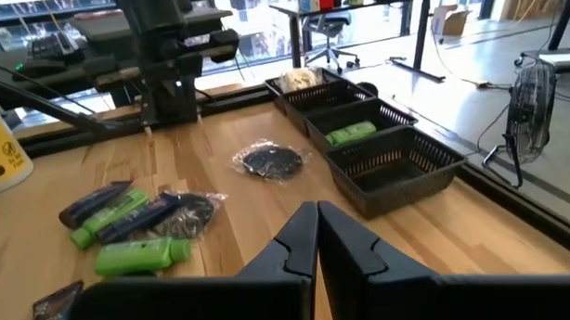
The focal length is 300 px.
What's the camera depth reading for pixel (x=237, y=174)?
~0.48 m
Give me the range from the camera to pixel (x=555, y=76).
~1.59 m
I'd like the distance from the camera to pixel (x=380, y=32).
~3.85 m
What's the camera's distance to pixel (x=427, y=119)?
~2.29 m
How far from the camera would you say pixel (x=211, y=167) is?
~0.51 m
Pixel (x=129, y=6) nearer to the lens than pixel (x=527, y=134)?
Yes
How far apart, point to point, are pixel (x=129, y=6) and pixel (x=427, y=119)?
~2.33 m
